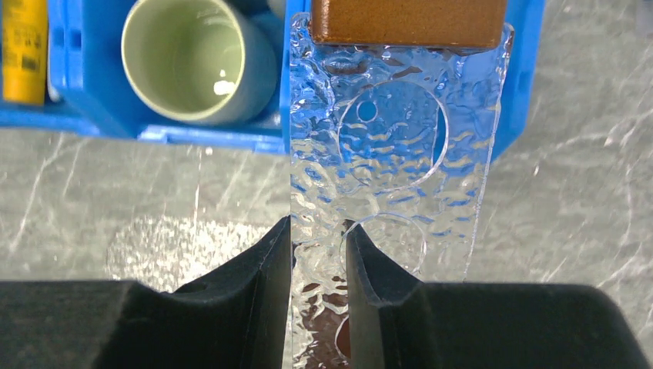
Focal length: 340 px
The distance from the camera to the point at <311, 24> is 10 cm.
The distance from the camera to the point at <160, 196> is 34 cm.
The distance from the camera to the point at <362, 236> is 12 cm.
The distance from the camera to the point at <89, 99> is 23 cm.
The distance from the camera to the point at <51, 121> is 28 cm.
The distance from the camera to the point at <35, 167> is 34 cm.
